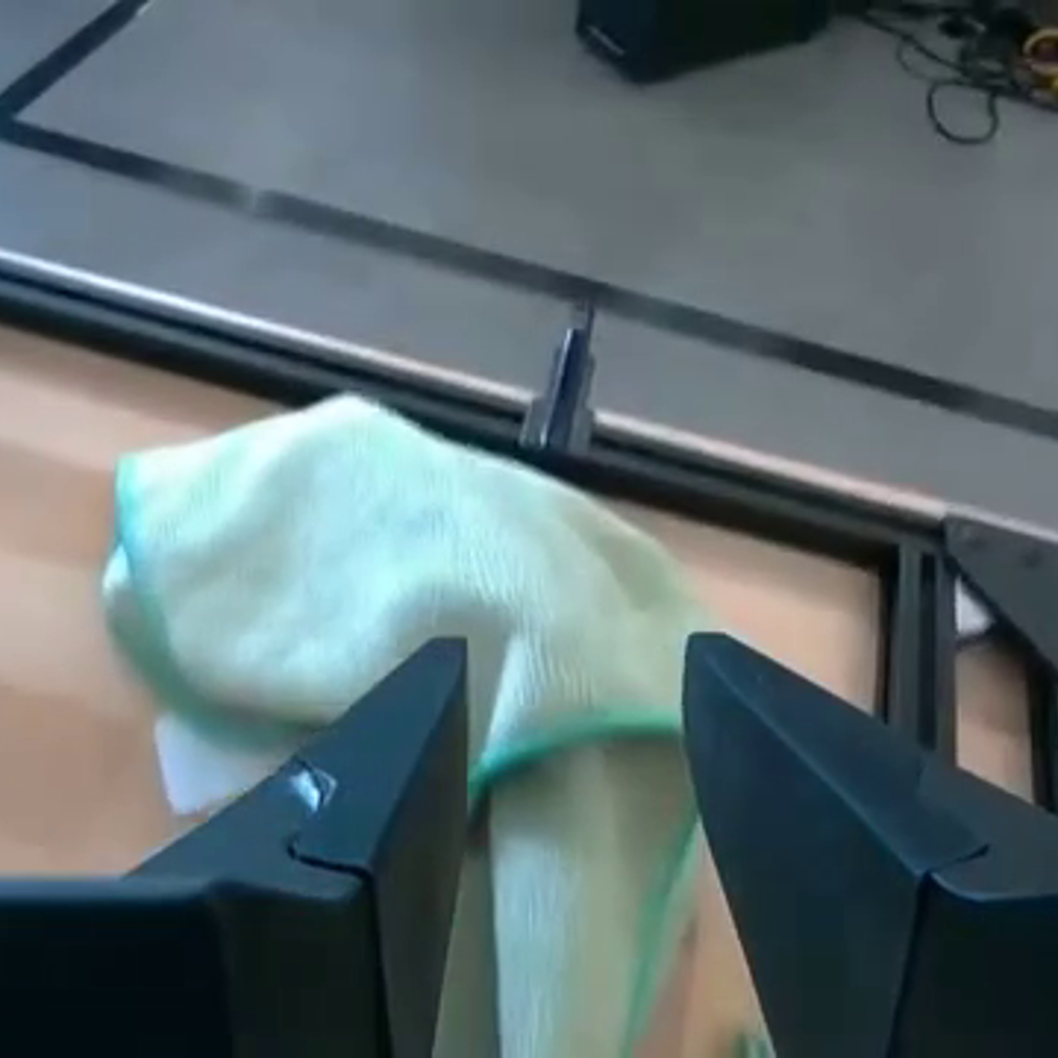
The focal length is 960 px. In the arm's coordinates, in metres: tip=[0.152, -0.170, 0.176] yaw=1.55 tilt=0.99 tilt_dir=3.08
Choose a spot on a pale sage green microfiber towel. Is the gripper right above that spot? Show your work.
Pale sage green microfiber towel: pixel (412, 574)
Spot straight below the gripper: (521, 947)
Gap right in the picture: about -0.030 m
Gap up in the picture: about 0.089 m
Picture right, in the arm's axes = (cos(yaw), sin(yaw)) = (cos(1.55), sin(1.55)) = (0.021, 1.000)
Picture up, in the arm's axes = (-sin(yaw), cos(yaw)) = (-1.000, 0.021)
Move = gap right * picture right + gap up * picture up = -0.030 * (0.021, 1.000) + 0.089 * (-1.000, 0.021) = (-0.090, -0.028) m
Target = tip + move = (0.152, -0.170) + (-0.090, -0.028) = (0.062, -0.198) m
Length of the move = sqrt((-0.090)^2 + (-0.028)^2) = 0.094 m
Lined up (within 0.02 m)? 0.094 >= 0.02, so no
